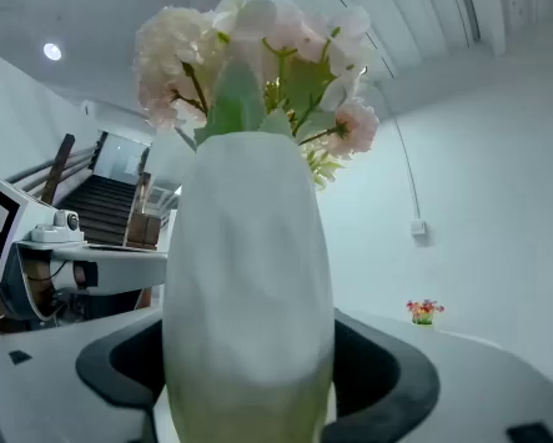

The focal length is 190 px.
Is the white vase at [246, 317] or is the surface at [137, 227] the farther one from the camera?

surface at [137, 227]

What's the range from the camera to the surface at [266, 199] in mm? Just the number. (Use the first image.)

66

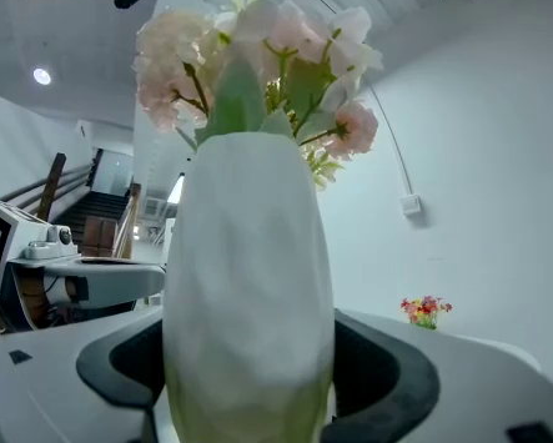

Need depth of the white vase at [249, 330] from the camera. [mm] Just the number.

61

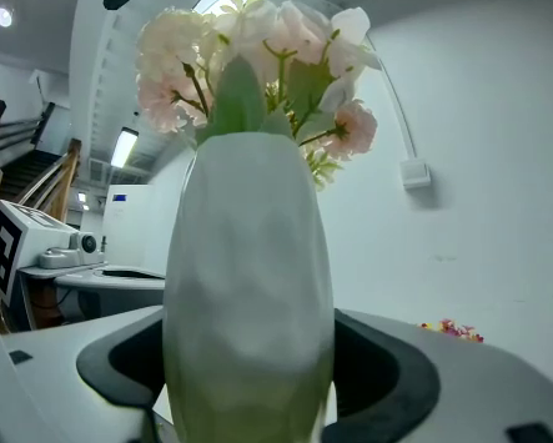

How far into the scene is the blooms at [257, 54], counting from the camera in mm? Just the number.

70

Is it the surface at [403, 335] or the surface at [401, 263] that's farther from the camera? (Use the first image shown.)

surface at [401, 263]

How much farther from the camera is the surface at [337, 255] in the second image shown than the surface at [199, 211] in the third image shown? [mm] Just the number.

1042

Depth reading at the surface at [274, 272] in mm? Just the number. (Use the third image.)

66

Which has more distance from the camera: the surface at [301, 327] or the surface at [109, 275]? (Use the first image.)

surface at [109, 275]

